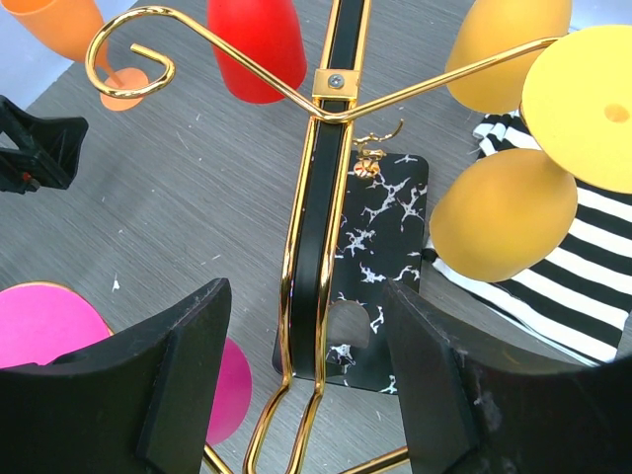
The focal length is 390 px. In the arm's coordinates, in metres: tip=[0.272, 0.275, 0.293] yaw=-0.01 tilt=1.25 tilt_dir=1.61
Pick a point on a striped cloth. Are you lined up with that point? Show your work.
Striped cloth: pixel (571, 300)
Spot straight below the gripper: (306, 289)
Offset right in the picture ~ 0.233 m
Offset up in the picture ~ 0.047 m, after correcting for the viewing angle (in raw pixels, the point is below the landing spot)
Picture right, in the arm's axes = (cos(yaw), sin(yaw)) = (cos(-0.01), sin(-0.01)) = (1.000, -0.010)
Picture up, in the arm's axes = (-sin(yaw), cos(yaw)) = (0.010, 1.000)
Move = offset right * picture right + offset up * picture up = 0.233 * (1.000, -0.010) + 0.047 * (0.010, 1.000) = (0.233, 0.045) m
Goal = tip + move = (0.272, 0.275) + (0.233, 0.045) = (0.505, 0.320) m
Distance to move = sqrt(0.233**2 + 0.045**2) = 0.237 m
Lined up (within 0.02 m)? 0.237 >= 0.02, so no
